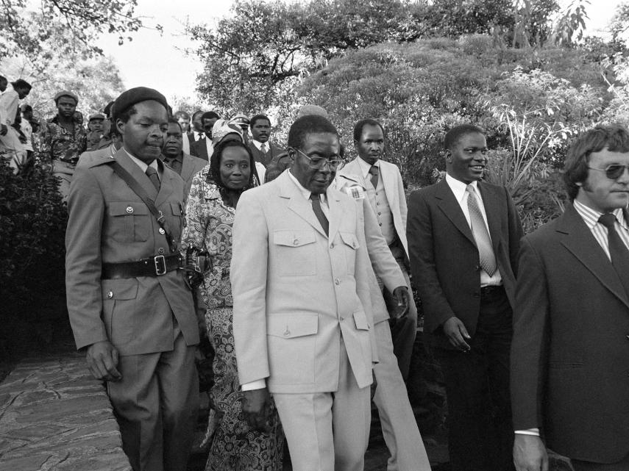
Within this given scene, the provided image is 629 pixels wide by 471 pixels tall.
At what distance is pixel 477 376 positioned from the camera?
13.3 ft

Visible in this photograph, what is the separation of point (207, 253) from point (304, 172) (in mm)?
1236

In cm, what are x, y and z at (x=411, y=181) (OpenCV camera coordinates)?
(223, -125, 1359)

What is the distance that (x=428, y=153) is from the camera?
13928mm

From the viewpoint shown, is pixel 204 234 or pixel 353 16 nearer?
pixel 204 234

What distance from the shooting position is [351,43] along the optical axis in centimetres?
1999

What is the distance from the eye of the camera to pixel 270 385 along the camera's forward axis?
2879 millimetres

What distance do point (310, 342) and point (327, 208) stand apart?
74 cm

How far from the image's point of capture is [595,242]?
262 centimetres

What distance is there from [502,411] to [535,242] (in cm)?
179

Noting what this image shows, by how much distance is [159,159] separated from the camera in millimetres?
3867

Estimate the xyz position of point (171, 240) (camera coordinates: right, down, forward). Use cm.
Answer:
(-89, 3, 371)

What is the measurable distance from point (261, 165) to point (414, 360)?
2707 millimetres

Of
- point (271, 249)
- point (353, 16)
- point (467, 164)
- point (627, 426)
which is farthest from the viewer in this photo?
point (353, 16)

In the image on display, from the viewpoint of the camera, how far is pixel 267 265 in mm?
2966

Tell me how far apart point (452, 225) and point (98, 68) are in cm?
3594

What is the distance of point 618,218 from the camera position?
2723mm

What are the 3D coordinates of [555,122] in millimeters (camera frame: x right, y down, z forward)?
(5590, -2625, 13604)

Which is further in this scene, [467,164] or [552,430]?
[467,164]

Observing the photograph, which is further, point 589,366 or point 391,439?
point 391,439

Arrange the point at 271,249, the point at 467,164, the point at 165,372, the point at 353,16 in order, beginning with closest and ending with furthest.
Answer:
the point at 271,249 < the point at 165,372 < the point at 467,164 < the point at 353,16

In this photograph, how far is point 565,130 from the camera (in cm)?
1351

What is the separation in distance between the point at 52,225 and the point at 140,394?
10.3ft
